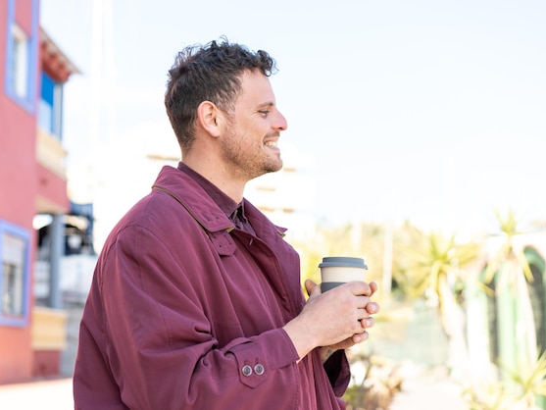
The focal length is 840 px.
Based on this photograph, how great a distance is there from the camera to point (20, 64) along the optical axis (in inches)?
574

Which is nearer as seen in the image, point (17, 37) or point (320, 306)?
point (320, 306)

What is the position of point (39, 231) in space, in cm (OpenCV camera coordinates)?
(-693, 80, 2507)

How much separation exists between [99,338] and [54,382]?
1264cm

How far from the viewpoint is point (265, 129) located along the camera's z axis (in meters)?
2.22

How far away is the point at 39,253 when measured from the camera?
27.2m

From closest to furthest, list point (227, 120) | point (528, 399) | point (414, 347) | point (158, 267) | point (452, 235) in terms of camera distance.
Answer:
point (158, 267) < point (227, 120) < point (528, 399) < point (452, 235) < point (414, 347)

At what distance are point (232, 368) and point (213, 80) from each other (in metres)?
0.80

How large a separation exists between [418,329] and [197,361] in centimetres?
2508

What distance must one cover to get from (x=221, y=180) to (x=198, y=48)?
0.39 meters

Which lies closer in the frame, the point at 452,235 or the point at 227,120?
the point at 227,120

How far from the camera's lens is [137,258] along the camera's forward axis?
187cm

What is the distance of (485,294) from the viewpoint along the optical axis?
16223mm

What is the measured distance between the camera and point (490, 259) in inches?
556

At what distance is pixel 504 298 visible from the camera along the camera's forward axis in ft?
48.8

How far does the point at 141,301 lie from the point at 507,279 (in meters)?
12.8

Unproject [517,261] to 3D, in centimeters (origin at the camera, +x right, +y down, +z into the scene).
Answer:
(390, 90, 1345)

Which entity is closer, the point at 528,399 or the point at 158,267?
the point at 158,267

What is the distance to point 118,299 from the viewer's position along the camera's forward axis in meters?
1.86

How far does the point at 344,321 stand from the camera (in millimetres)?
2011

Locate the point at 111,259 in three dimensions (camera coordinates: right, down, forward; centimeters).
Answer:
(-37, 12, 194)

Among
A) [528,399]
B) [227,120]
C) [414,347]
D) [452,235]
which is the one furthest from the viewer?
[414,347]

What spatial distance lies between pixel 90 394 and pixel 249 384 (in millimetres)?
425
